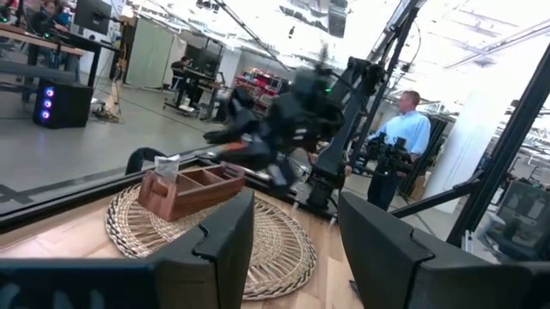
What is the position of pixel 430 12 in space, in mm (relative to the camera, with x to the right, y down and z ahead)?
(2294, -2166, 4121)

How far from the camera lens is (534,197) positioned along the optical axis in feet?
9.89

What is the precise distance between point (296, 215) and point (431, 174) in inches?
181.42

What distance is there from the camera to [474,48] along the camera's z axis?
171.23 inches

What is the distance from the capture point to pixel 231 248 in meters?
0.07

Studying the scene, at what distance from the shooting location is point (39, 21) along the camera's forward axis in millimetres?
2913

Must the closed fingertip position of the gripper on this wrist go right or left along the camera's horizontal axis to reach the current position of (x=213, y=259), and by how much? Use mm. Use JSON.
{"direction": "left", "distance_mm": 23}

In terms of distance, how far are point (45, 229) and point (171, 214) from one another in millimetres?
163

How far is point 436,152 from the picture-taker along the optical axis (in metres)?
4.54

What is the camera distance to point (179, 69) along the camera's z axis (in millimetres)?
5106

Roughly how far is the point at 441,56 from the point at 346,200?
549.2 cm

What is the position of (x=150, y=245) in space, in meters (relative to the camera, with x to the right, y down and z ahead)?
(-0.181, 0.128, 0.398)

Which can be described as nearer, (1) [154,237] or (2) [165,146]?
(1) [154,237]

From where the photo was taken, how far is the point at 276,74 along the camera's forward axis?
17.191 ft

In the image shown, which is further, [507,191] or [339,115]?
[507,191]

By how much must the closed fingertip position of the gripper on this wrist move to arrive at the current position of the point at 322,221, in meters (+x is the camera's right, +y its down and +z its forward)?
(0.108, 0.149, 0.611)

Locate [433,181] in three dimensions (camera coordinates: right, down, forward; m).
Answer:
(2.569, 0.403, 4.535)

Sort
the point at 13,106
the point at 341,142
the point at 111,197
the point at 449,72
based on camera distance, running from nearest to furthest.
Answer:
the point at 111,197, the point at 341,142, the point at 13,106, the point at 449,72

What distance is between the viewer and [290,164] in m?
0.41

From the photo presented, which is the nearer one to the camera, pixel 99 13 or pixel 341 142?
pixel 341 142

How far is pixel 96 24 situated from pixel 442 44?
16.445 feet

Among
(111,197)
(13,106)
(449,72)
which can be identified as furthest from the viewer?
(449,72)

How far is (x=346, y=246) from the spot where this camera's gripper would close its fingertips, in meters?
0.02

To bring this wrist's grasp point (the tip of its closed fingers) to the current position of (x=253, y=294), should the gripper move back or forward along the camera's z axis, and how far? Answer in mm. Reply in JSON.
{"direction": "forward", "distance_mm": 265}

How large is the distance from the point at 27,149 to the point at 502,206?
4.87 m

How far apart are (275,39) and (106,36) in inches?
107.83

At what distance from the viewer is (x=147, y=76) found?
508.4 cm
